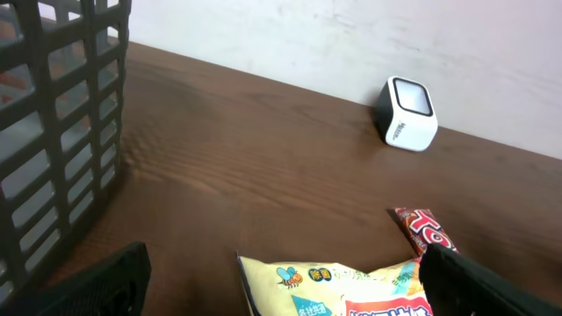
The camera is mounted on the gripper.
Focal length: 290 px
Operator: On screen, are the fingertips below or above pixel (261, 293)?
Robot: above
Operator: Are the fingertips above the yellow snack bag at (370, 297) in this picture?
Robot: yes
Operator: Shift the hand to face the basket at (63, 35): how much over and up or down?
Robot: left: 0.097 meters, up: 0.066 meters
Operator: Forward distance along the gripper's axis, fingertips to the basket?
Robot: ~0.067 meters
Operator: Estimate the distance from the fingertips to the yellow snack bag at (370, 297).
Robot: ~0.160 meters
